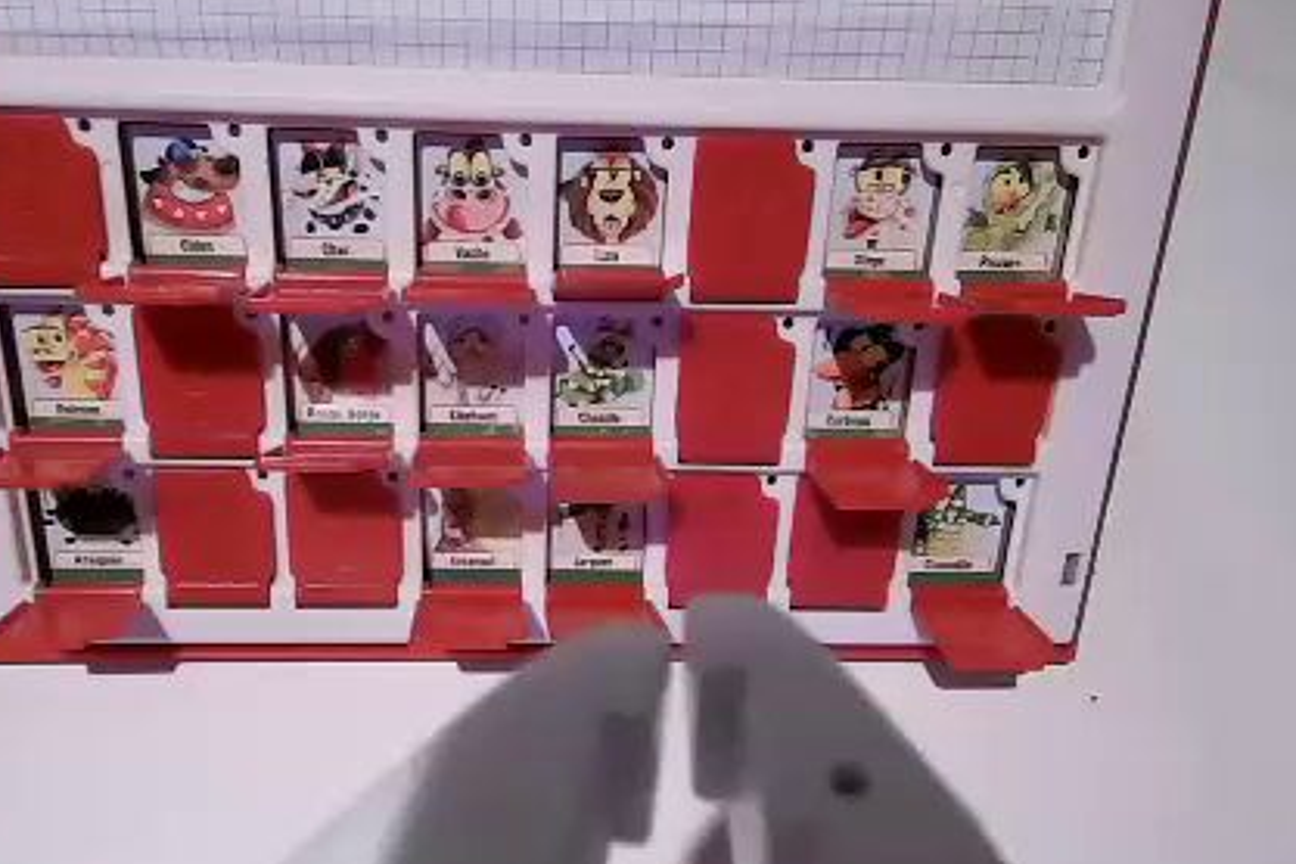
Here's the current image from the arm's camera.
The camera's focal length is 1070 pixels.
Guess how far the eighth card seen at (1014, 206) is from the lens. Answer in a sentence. It's roughly 0.250 metres from the lens.
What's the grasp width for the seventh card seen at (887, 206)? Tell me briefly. About 0.023 metres, judging by the image.
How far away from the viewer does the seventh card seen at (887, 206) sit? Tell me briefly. Looks like 0.249 metres.
